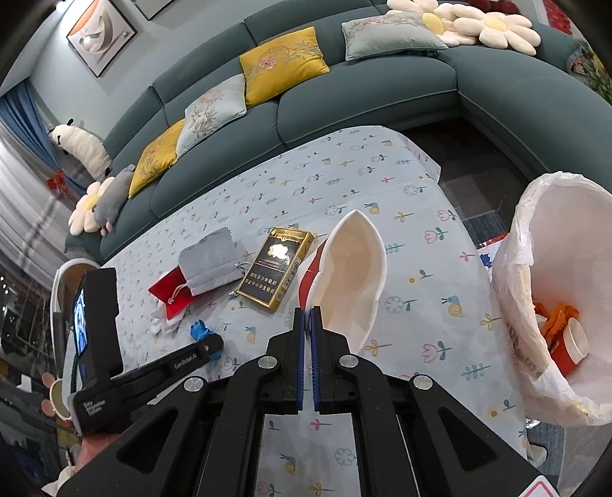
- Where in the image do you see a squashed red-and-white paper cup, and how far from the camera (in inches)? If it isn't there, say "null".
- (352, 268), 6.1 inches
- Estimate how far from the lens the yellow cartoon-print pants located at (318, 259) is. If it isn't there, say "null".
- null
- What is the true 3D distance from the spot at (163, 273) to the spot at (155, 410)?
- Approx. 15.7 inches
